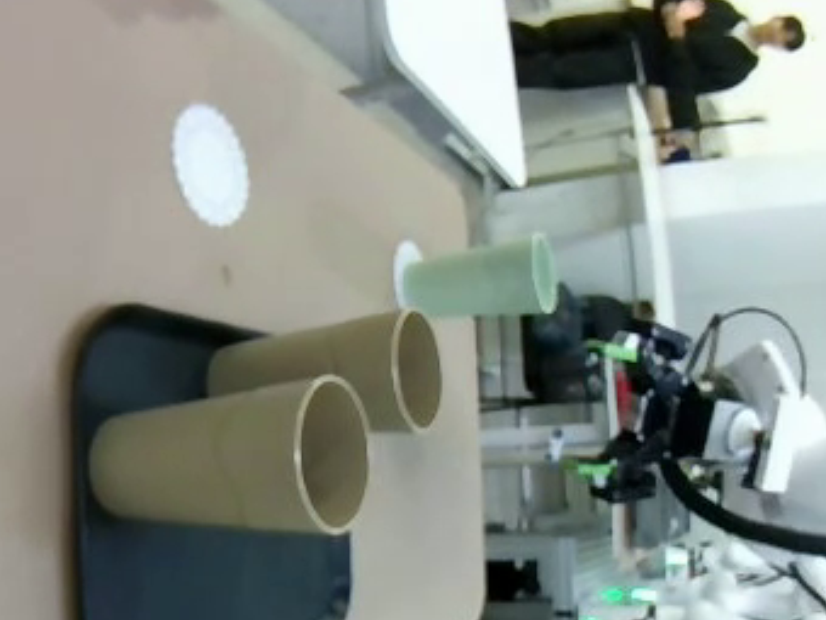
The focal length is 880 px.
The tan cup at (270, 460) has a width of 72 millimeters.
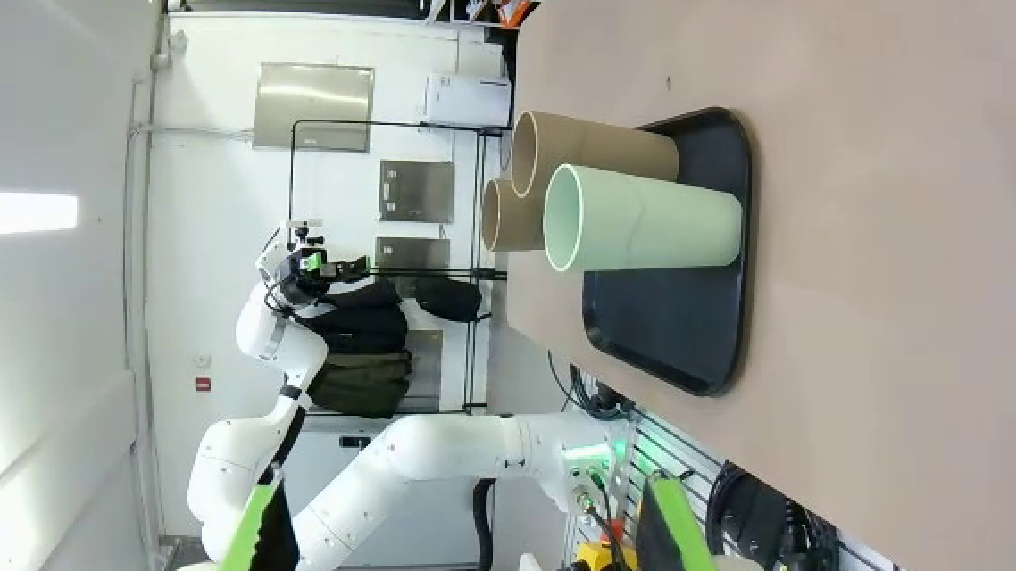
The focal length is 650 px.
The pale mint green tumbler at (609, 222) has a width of 73 millimeters.
